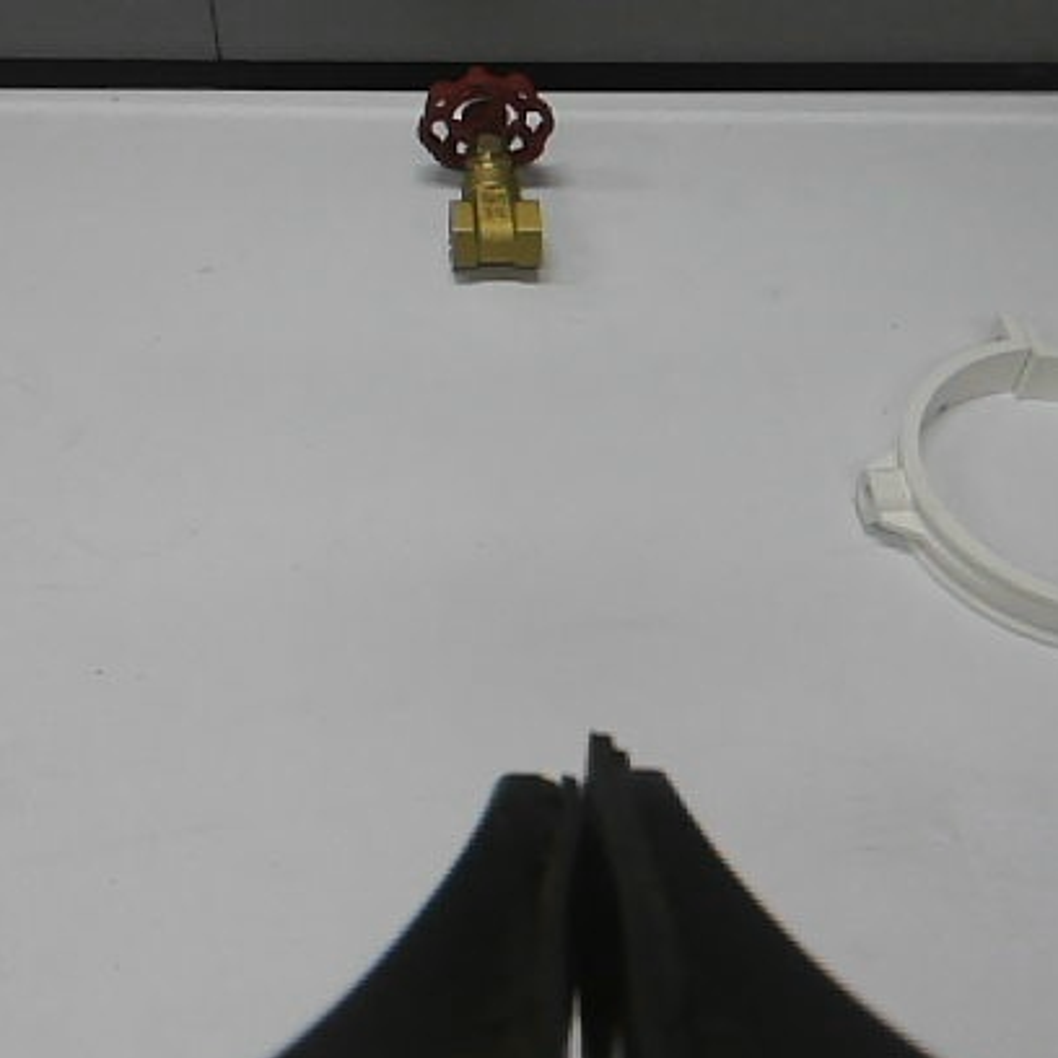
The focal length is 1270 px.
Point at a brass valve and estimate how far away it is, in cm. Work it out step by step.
Location: (486, 123)
Edge pixels: (484, 71), (484, 265)
Size in the image = 265 − 71 = 194 px
Real size ≈ 7.4 cm
Distance from the camera = focal length × real size / size in the image = 1270 × 7.4 / 194 = 48.4 cm
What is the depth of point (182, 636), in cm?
37.5
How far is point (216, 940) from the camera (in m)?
0.321
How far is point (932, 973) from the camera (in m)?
0.327
